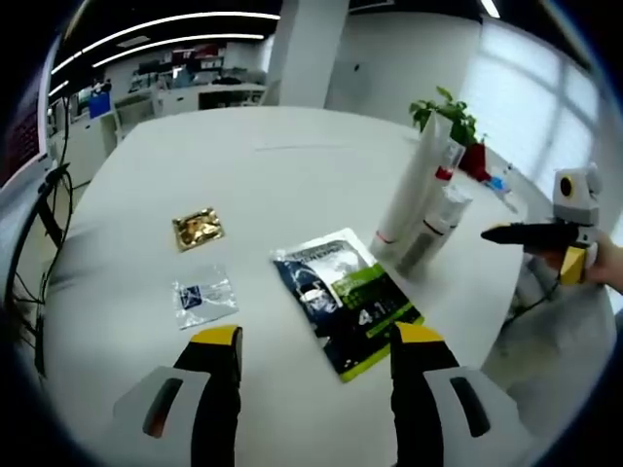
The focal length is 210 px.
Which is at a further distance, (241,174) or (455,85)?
(455,85)

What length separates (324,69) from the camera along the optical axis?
226.3cm

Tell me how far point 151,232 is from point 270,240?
6.79 inches

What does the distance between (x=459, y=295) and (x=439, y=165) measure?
186 mm

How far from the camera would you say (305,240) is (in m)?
0.263

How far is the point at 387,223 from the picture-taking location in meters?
0.231

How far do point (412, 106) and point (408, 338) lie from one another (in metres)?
1.095

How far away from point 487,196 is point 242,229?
3.067 ft

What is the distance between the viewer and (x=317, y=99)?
2.598 metres

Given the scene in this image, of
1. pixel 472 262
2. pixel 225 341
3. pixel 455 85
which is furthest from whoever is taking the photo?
pixel 455 85

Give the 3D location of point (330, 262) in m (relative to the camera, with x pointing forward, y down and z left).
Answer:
(0.239, 0.035, -0.017)

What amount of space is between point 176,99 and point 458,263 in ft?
7.989

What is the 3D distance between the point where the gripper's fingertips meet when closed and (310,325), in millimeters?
69

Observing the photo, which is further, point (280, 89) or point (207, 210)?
point (280, 89)

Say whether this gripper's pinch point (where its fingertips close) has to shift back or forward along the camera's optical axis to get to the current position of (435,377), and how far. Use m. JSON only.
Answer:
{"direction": "back", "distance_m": 0.070}

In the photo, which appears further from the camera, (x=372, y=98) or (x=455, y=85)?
(x=372, y=98)

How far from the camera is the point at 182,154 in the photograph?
389 mm

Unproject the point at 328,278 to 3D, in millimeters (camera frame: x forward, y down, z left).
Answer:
(222, 51, -14)

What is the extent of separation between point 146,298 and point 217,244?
11.0cm

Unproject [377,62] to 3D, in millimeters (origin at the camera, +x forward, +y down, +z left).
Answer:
(2209, -2541, -920)

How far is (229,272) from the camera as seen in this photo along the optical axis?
0.676 feet

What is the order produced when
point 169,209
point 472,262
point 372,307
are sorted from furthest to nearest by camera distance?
point 472,262 → point 169,209 → point 372,307

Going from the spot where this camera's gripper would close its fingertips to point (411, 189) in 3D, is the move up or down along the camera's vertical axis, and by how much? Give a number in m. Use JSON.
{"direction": "up", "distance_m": 0.095}

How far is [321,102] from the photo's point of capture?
105.10 inches

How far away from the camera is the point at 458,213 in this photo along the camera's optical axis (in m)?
0.181

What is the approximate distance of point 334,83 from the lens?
299.5cm

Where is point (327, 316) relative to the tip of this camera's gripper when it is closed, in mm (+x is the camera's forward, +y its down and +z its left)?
(65, 32, -14)
